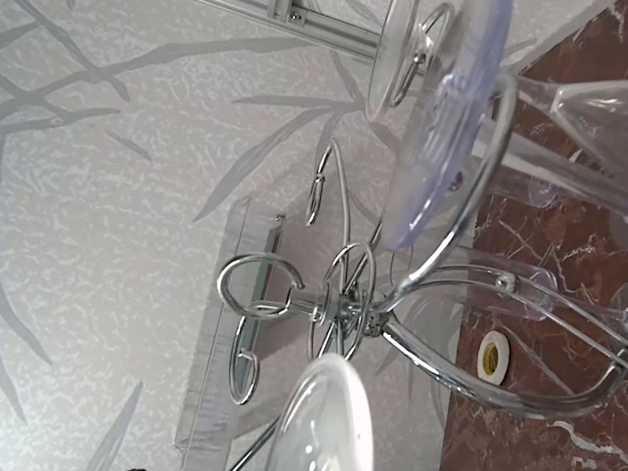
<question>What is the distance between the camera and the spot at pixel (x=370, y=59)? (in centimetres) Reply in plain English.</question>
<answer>Somewhere near 87.4 centimeters.</answer>
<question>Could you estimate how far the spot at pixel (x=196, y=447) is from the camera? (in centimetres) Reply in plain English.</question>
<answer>Maybe 78.6 centimeters.</answer>
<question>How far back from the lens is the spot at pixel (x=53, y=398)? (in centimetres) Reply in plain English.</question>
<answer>76.7 centimeters.</answer>
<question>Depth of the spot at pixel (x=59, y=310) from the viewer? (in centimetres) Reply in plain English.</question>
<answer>I'd say 77.6 centimeters.</answer>
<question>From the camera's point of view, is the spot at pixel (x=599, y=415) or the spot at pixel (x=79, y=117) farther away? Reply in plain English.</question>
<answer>I'd go with the spot at pixel (x=79, y=117).</answer>
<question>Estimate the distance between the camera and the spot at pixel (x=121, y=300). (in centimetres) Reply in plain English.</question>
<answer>Estimated at 78.9 centimeters.</answer>
